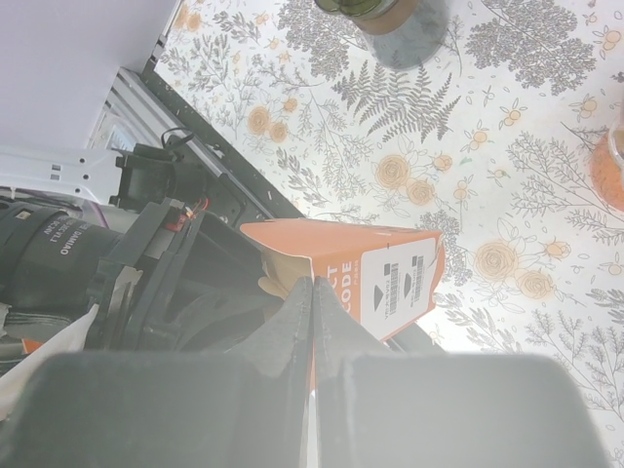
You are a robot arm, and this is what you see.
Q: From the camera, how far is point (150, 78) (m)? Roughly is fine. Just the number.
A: 0.67
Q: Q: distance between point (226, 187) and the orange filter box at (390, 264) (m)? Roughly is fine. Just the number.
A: 0.41
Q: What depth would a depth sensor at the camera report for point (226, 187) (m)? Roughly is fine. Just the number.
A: 0.57
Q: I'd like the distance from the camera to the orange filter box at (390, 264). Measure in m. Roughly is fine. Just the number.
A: 0.20
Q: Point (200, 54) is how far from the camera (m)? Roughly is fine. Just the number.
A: 0.60
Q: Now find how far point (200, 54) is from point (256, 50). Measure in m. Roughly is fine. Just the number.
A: 0.12
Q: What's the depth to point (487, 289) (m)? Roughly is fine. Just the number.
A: 0.39
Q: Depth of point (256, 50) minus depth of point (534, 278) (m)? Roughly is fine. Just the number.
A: 0.17
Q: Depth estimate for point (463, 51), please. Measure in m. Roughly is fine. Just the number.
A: 0.40
